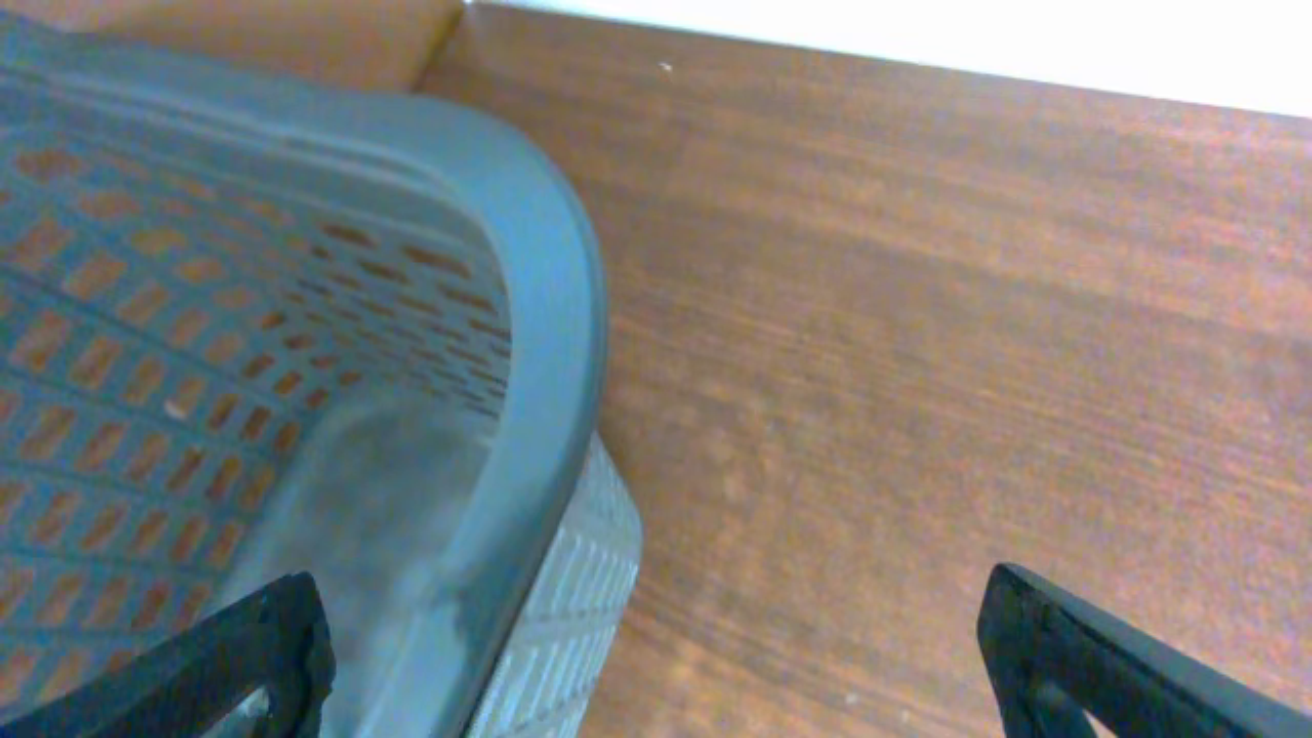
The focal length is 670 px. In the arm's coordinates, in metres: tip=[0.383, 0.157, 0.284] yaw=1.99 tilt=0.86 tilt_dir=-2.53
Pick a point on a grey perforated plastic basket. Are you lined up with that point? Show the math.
Grey perforated plastic basket: pixel (298, 255)
Going straight down, the gripper lands at: (769, 633)
Offset right in the image ≈ -0.161 m
Offset up in the image ≈ 0.131 m
Image right, in the arm's axes = (cos(yaw), sin(yaw)) = (cos(1.99), sin(1.99)) = (-0.407, 0.913)
Image up, in the arm's axes = (-sin(yaw), cos(yaw)) = (-0.913, -0.407)
Move = offset right · image right + offset up · image up = -0.161 · (-0.407, 0.913) + 0.131 · (-0.913, -0.407) = (-0.054, -0.200) m
New position = tip + move = (0.383, 0.157) + (-0.054, -0.200) = (0.329, -0.043) m
Distance to move = √((-0.054)² + (-0.200)²) = 0.207 m
Lined up (within 0.02 m)? 0.207 ≥ 0.02, so no
